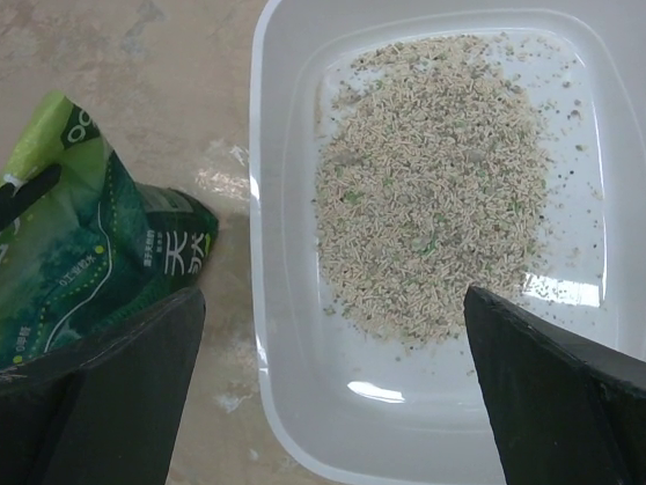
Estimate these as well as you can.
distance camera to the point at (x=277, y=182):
33.5 cm
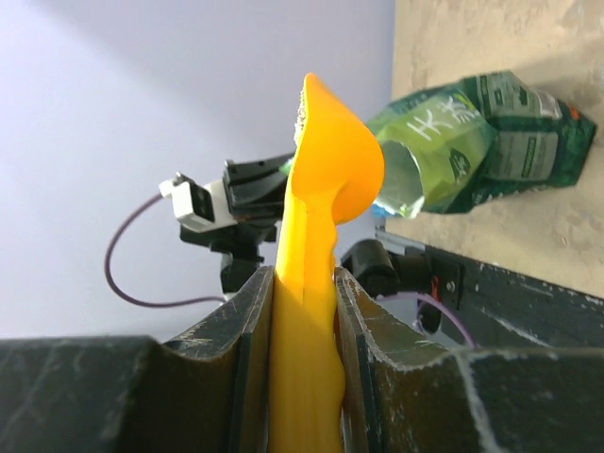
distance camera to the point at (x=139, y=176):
82.6 cm
